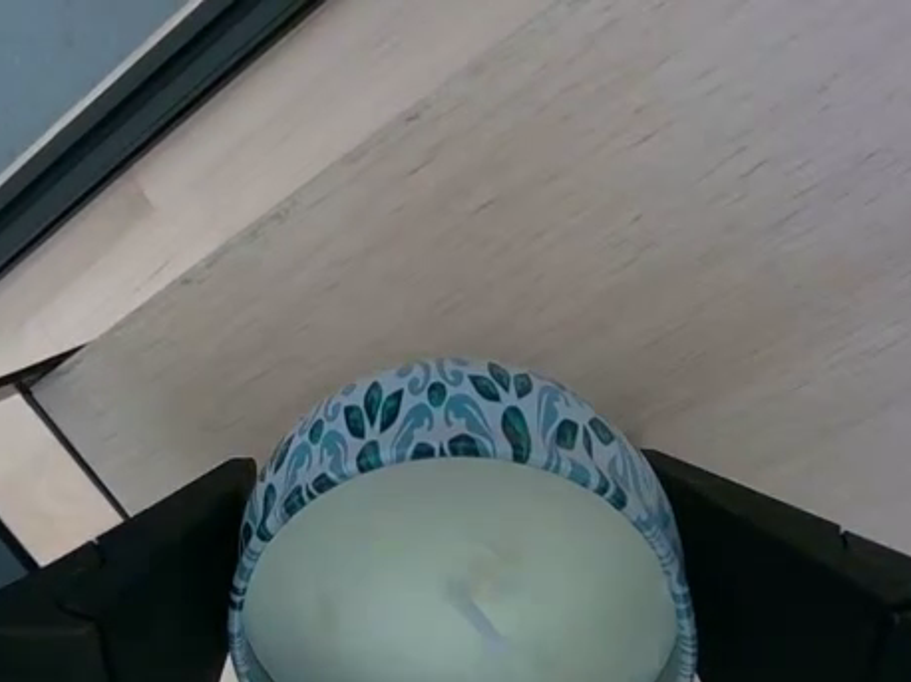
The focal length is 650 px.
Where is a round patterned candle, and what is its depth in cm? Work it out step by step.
Pixel: (462, 583)
Edges: (241, 537), (677, 537)
Size in pixels = 677 − 241 = 436 px
True size ≈ 5.4 cm
Depth = focal length × true size / size in pixels = 650 × 5.4 / 436 = 8.1 cm
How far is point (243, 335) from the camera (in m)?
0.150
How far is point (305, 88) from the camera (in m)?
0.169
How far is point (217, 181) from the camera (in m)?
0.185
